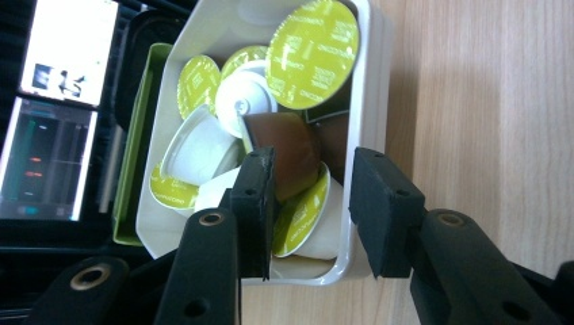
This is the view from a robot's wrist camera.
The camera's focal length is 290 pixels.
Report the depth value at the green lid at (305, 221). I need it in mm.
135 millimetres

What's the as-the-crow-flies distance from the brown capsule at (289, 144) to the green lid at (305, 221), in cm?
3.6 centimetres

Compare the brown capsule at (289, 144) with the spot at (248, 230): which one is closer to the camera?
The spot at (248, 230)

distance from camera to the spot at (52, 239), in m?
1.459 metres

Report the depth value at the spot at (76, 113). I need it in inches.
61.2 inches

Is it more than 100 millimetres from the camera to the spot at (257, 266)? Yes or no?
No

